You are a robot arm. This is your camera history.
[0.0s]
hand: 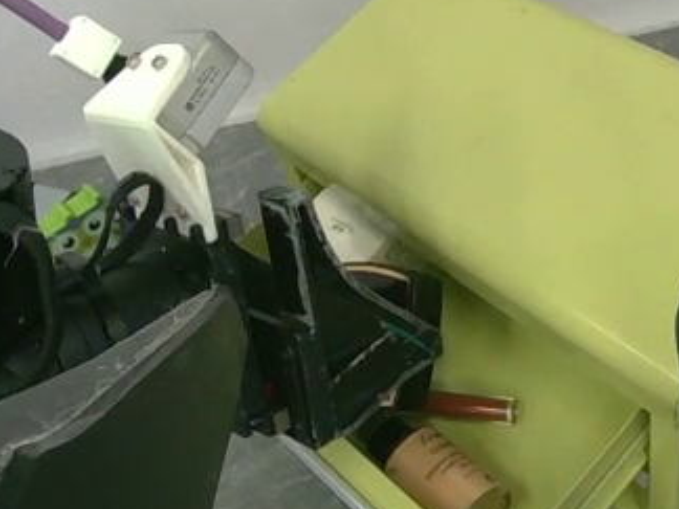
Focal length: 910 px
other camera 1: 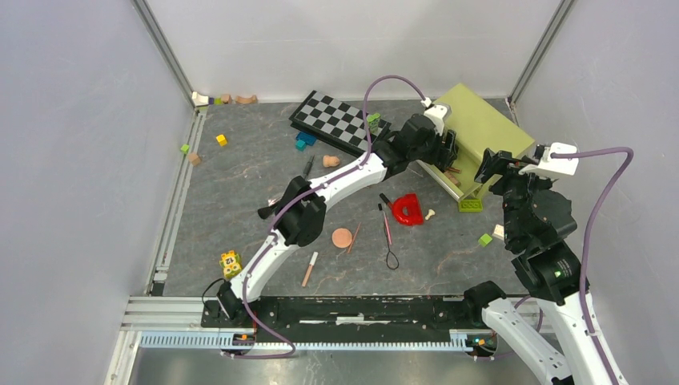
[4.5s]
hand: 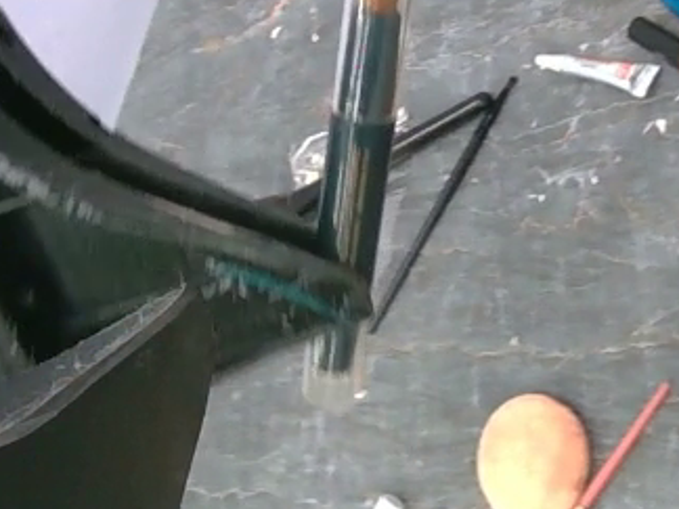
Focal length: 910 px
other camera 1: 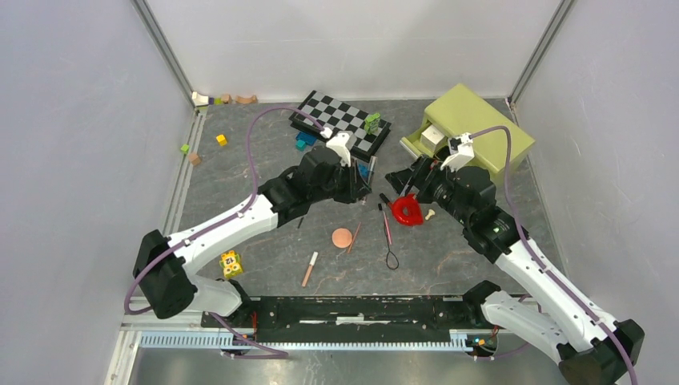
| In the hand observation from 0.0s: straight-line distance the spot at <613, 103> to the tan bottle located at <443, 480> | 8 inches |
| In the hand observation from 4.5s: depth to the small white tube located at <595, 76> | 17 inches |
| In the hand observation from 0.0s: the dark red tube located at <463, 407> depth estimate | 18 inches |
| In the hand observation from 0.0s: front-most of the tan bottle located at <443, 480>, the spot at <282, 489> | the tan bottle located at <443, 480> |
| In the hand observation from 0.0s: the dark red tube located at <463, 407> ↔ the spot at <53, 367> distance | 9 inches |
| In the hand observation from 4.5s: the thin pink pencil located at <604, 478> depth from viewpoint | 15 inches |
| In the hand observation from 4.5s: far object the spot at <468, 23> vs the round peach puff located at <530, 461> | the spot at <468, 23> |
